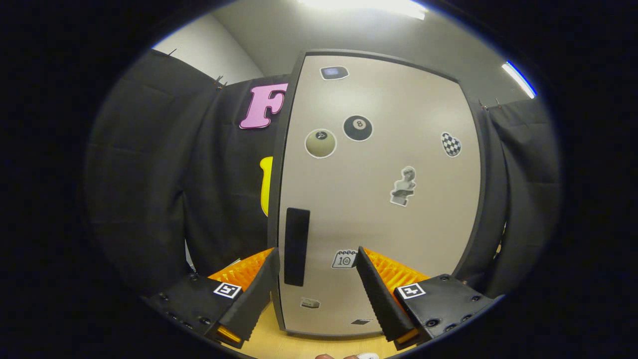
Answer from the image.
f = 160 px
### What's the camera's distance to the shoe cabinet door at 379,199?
~21.7cm.

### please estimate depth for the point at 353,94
~22.4cm.

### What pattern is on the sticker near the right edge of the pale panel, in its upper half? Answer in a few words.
Black and white checks

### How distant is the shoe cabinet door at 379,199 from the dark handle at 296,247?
~14.4cm.

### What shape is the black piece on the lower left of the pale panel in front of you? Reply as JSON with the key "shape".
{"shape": "rectangle"}

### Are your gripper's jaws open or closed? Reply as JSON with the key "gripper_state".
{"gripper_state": "open"}

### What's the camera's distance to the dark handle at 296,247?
~22.7cm.

